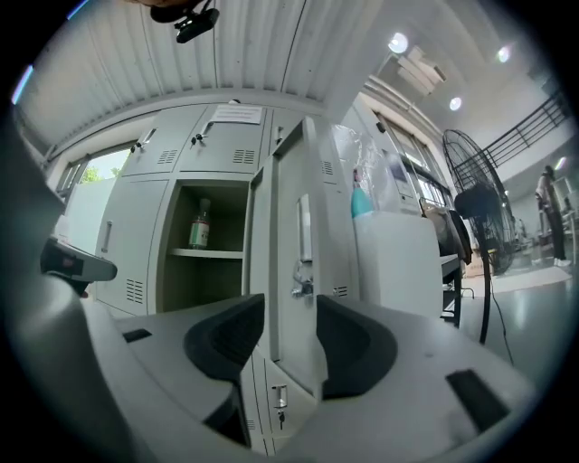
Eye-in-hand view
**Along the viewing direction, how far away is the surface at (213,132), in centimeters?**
42.7 cm.

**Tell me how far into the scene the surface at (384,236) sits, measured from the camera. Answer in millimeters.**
Close to 387 mm.

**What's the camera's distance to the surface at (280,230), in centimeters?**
23.5 cm from the camera.

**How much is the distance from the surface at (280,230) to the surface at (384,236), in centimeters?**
Somewhere around 35.5 cm.

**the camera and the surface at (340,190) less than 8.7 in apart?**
No.

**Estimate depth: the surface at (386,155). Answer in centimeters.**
149.2 cm, roughly.

